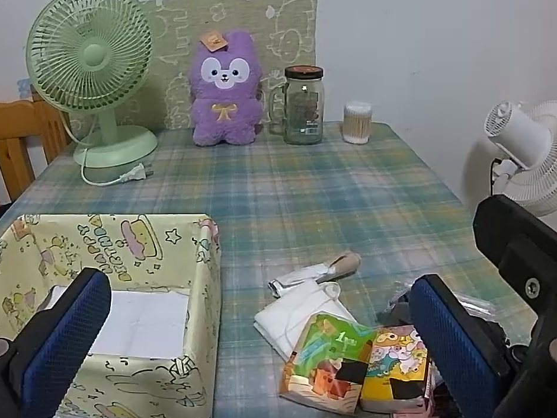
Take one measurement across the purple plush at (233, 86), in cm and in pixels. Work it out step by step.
Physical size ≈ 12.6 cm
Endpoints: (191, 88), (257, 86)
Size in the image = √((257 − 191)² + (88 − 86)²) = 66 px
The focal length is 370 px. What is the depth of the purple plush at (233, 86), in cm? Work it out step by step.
Depth = focal length × physical size / size in the image = 370 × 12.6 / 66 = 70.6 cm
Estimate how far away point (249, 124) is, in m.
0.690
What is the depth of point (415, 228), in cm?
44.1
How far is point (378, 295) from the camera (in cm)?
34.3
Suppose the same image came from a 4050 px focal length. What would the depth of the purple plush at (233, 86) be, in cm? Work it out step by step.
Depth = focal length × physical size / size in the image = 4050 × 12.6 / 66 = 773.2 cm
